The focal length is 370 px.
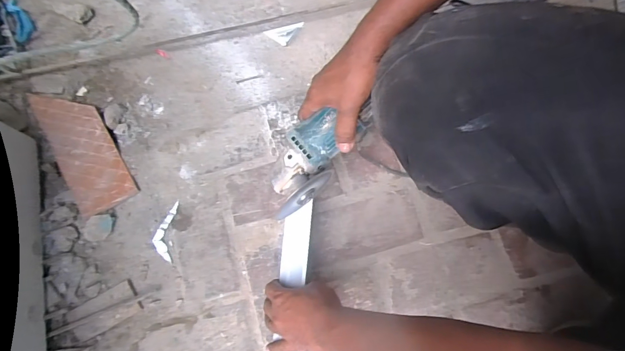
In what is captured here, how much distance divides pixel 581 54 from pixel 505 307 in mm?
463

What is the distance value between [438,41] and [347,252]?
16.65 inches

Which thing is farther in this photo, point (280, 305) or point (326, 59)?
point (326, 59)

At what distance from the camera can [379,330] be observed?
0.33 m

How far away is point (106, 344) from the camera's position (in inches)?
23.42

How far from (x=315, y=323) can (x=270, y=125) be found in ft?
1.19

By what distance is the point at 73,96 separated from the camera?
0.71m

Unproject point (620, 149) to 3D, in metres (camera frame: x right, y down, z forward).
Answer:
(0.213, -0.018, 0.256)

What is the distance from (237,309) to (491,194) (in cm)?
46.0

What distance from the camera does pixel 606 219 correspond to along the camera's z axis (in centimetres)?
27.3

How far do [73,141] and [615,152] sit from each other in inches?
30.34

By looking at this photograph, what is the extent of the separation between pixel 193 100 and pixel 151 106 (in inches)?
3.19

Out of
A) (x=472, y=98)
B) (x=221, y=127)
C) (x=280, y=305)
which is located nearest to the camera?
(x=472, y=98)

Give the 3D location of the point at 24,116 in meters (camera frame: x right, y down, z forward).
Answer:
(-0.546, -0.112, 0.700)

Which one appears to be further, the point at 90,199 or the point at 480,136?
the point at 90,199

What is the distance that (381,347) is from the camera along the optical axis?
31.9 centimetres

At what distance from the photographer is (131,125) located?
2.294 ft

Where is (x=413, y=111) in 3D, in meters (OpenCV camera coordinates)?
(0.072, -0.046, 0.264)

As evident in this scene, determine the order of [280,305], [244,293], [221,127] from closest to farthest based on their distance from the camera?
[280,305]
[244,293]
[221,127]

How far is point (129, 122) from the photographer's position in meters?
0.70

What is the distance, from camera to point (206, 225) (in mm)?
640

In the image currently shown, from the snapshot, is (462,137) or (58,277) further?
(58,277)

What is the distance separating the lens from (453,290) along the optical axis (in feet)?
1.94
